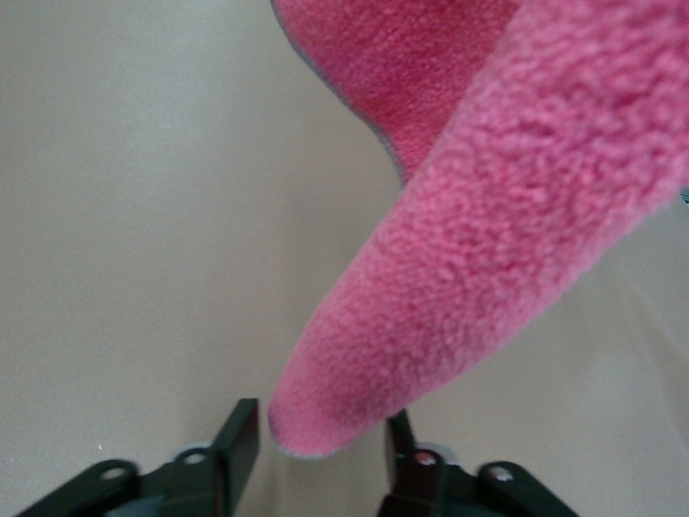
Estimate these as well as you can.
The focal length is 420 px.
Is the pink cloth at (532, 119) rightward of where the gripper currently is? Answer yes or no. Yes
